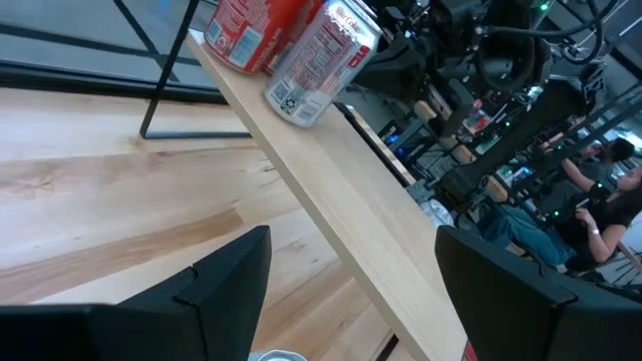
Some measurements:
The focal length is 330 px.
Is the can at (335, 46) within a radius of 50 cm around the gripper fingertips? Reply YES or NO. YES
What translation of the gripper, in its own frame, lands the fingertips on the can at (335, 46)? 0.1 cm to the left, then 6.8 cm up, then 19.4 cm forward
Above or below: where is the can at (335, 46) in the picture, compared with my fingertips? above
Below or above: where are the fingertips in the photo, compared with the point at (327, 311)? above
